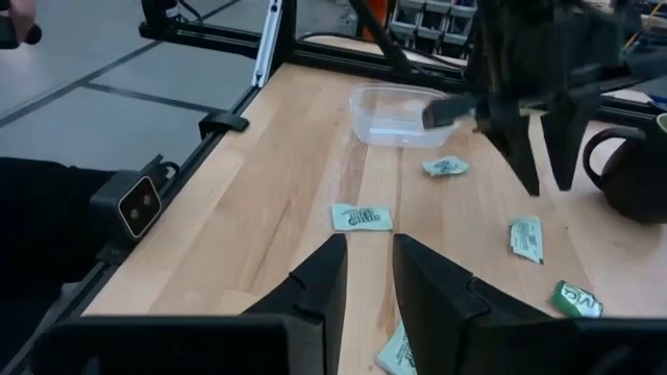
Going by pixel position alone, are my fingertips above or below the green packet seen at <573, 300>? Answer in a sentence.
In the image, the fingertips are above the green packet seen at <573, 300>.

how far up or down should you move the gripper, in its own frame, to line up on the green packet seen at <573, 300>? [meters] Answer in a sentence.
For the arm to point straight at the green packet seen at <573, 300>, its up/down shift in the gripper's frame is 0.142 m down.

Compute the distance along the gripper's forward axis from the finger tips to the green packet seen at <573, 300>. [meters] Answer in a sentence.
The approach depth from the fingertips to the green packet seen at <573, 300> is about 0.148 m.

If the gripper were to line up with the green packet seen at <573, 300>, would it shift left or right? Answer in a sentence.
Aligning the TCP with the green packet seen at <573, 300> requires a shift to the right.

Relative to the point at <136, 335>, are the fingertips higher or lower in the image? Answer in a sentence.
In the image, the fingertips appear higher than the point at <136, 335>.

